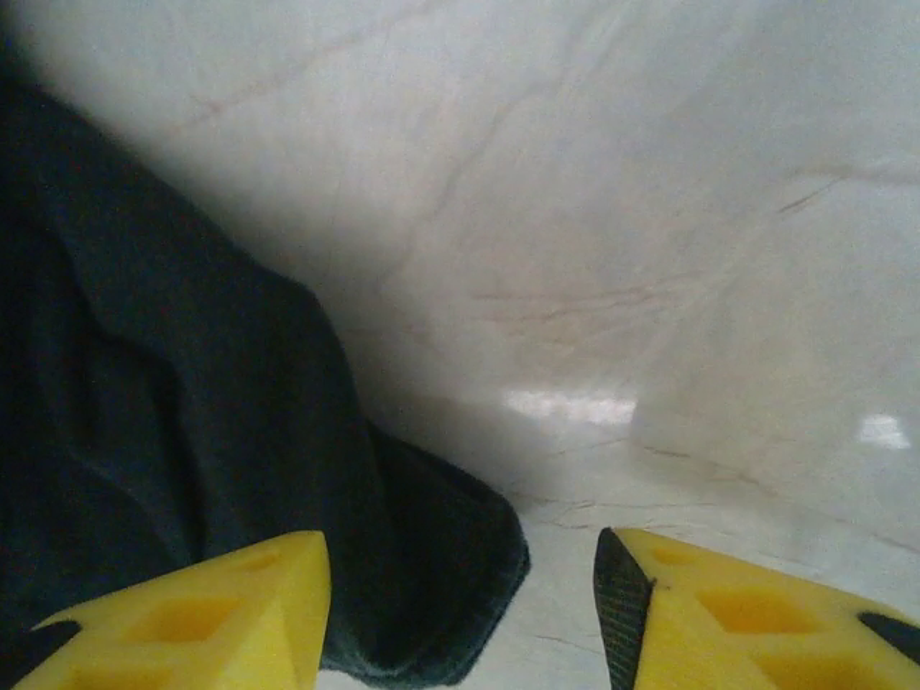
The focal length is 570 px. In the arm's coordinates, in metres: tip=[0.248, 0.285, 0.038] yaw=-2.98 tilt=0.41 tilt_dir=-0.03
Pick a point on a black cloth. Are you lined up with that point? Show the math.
Black cloth: at (187, 427)
Spot straight below the gripper: (514, 471)
Gap right in the image ≈ -0.074 m
Gap up in the image ≈ 0.003 m
Image right, in the arm's axes = (cos(yaw), sin(yaw)) = (cos(-2.98), sin(-2.98)) = (-0.987, -0.161)
Image up, in the arm's axes = (-sin(yaw), cos(yaw)) = (0.161, -0.987)
Move = gap right × image right + gap up × image up = -0.074 × (-0.987, -0.161) + 0.003 × (0.161, -0.987) = (0.074, 0.009) m
Goal = tip + move = (0.248, 0.285) + (0.074, 0.009) = (0.322, 0.294) m
Length of the move = √(0.074² + 0.009²) = 0.075 m
Lined up (within 0.02 m)? 0.075 ≥ 0.02, so no
